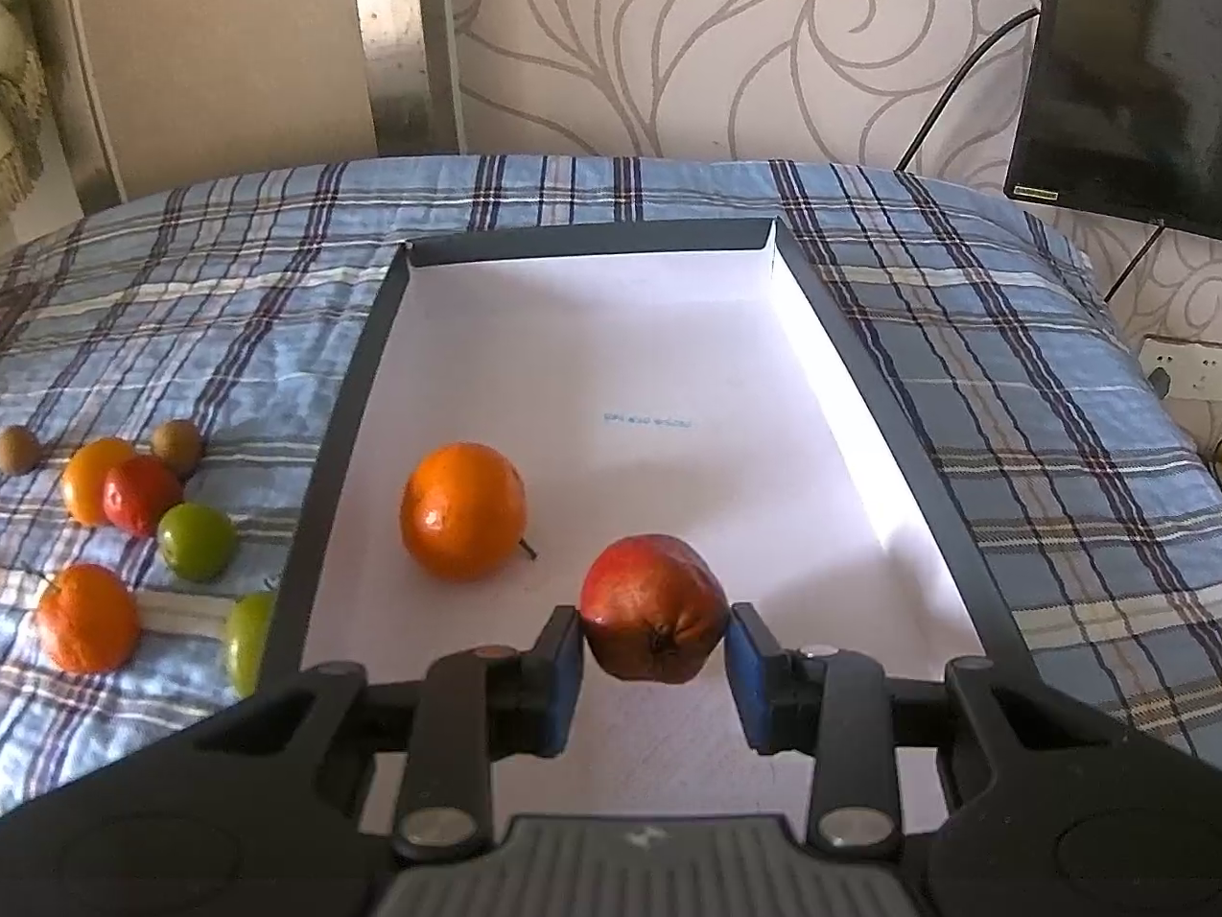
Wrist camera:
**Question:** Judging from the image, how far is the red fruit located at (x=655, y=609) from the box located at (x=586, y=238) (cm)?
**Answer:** 21.7

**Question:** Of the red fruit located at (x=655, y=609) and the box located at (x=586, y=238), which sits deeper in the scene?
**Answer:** box

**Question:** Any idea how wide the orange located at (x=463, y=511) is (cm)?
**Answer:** 3.7

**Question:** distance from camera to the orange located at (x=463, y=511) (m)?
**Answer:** 0.189

